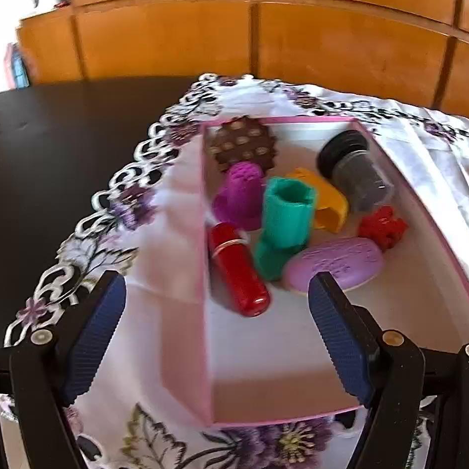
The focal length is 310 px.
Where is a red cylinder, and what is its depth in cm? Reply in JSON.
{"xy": [236, 273], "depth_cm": 19.7}
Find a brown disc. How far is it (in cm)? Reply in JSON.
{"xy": [244, 140], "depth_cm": 27.5}
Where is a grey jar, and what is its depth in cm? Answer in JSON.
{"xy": [356, 167], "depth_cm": 24.8}
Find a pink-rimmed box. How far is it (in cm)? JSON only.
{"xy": [468, 293], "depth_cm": 15.5}
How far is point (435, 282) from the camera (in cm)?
19.4
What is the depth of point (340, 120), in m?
0.344
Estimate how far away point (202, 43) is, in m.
0.539
